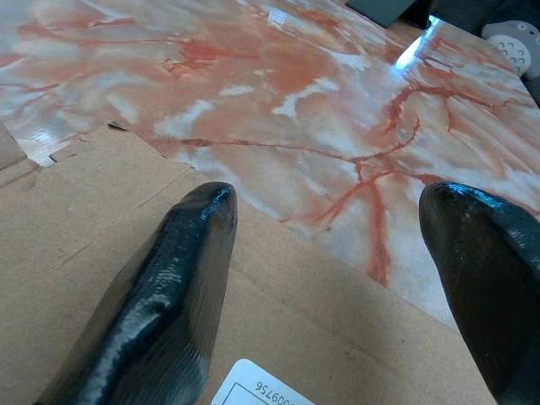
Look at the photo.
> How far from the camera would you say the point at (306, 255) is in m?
0.129 metres
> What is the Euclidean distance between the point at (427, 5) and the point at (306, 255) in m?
0.462 metres
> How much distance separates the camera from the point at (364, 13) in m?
0.427 metres
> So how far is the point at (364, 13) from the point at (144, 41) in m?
0.314 metres
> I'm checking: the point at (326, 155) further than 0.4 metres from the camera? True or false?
False
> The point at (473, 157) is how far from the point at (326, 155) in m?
0.119 metres
